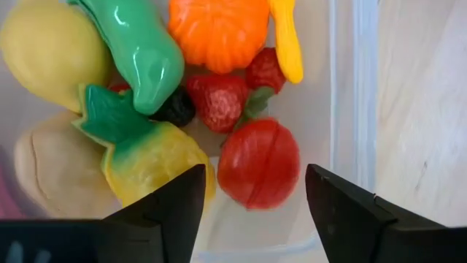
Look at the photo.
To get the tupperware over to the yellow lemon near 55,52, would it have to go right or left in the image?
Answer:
Left
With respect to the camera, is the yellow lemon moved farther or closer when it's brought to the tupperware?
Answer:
Farther
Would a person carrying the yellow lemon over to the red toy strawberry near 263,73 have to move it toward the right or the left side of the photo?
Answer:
Right
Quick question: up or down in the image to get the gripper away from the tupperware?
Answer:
Down
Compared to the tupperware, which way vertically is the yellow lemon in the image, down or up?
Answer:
Up
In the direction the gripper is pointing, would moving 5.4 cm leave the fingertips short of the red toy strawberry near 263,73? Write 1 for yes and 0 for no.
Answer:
0
